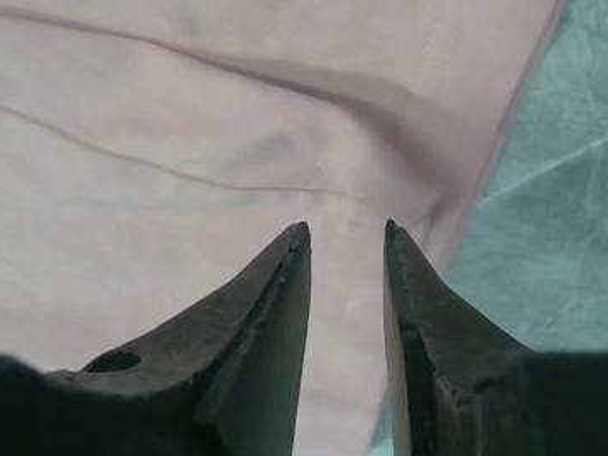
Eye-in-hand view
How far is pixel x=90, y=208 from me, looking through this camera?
21 cm

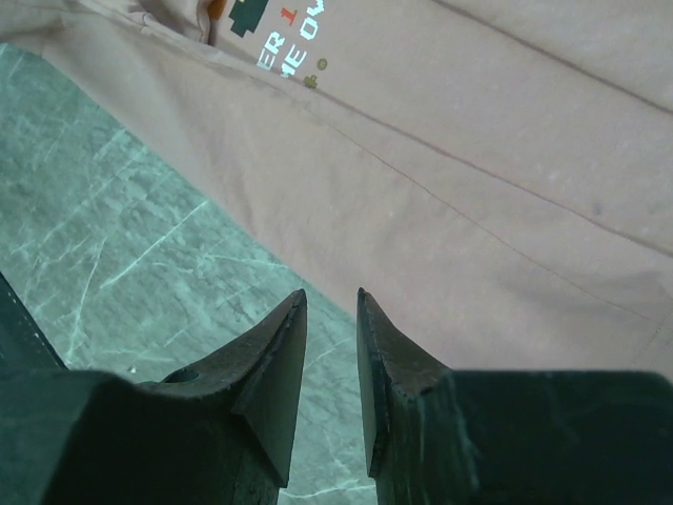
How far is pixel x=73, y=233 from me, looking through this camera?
40 cm

